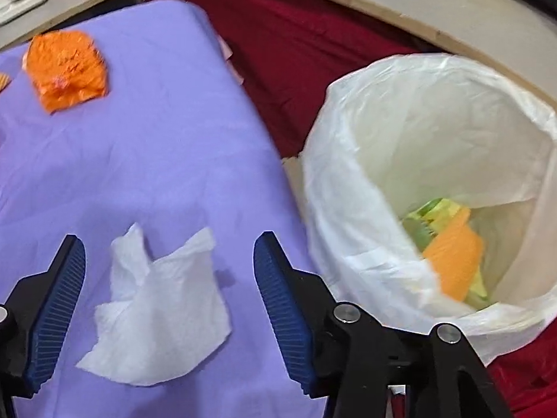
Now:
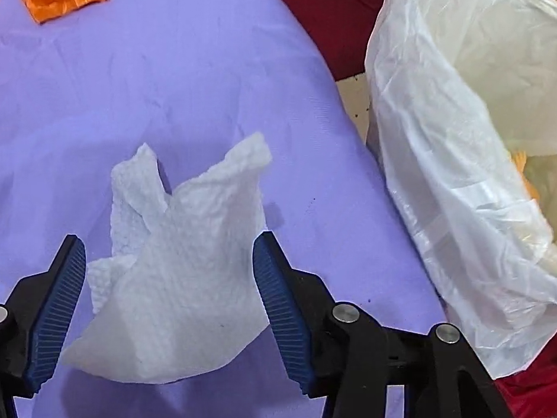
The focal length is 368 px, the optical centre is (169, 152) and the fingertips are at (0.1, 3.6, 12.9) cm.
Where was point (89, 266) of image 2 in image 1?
[95, 309]
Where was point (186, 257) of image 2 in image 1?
[158, 303]
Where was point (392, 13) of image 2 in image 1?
[324, 117]
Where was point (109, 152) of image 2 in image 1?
[109, 228]
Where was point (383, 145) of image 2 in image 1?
[308, 222]
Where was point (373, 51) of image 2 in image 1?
[307, 148]
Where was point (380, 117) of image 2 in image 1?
[306, 201]
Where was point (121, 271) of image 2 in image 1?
[118, 312]
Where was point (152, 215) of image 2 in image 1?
[140, 274]
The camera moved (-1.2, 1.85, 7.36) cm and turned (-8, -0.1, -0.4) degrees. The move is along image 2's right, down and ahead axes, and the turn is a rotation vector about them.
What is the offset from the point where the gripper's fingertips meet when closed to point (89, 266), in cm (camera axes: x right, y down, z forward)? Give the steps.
Same point in image 1: (95, 309)
Lens distortion: too large to triangulate
Estimated depth ~ 15.6 cm
Right of the camera ~ -3.6 cm
Down from the camera ~ 5.1 cm
From the fingertips = (right, down, depth) - fingertips = (-3.6, 5.1, 15.6) - (0.1, 3.6, 12.9) = (-3.7, 1.5, 2.7) cm
Would closing now pinch that exact spot? no
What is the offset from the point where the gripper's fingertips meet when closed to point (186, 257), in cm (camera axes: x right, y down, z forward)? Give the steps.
Same point in image 1: (158, 303)
Lens distortion: small
Without the rotation = (158, 303) rotated by (8, 0.1, 0.4) degrees = (158, 246)
Parallax in x = 158 - 186 = -28 px
Pixels from centre = 158 - 169 = -11 px
Depth = (focal length * move right - pixels from centre * move ahead) / parallax = (368 * (-1.2) - (-11) * 7.36) / (-28) = (-441.6 - (-80.96)) / (-28) = -360.64 / (-28) = 12.9 cm
Right of the camera = (x - centre x) * depth / focal length = (186 - 169) * 12.9 / 368 = 0.6 cm
Down from the camera = (y - centre y) * depth / focal length = (257 - 152) * 12.9 / 368 = 3.7 cm
From the fingertips = (right, down, depth) - fingertips = (0.6, 3.7, 12.9) - (0.1, 3.6, 12.9) = (0.5, 0.1, 0.0) cm
Would closing now pinch that exact spot? yes
